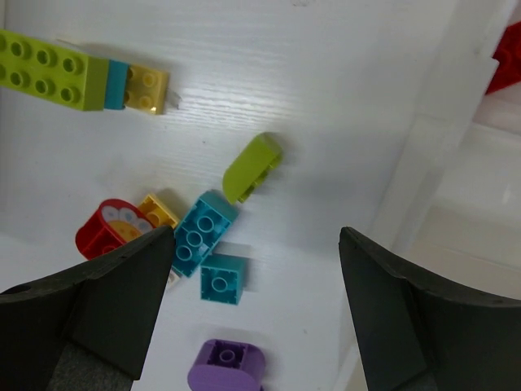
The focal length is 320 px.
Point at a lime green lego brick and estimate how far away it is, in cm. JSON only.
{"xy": [42, 69], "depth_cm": 18.0}
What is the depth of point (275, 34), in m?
0.218
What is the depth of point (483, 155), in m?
0.213
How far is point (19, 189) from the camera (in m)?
0.286
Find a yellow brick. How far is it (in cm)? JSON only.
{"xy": [145, 90], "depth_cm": 23.1}
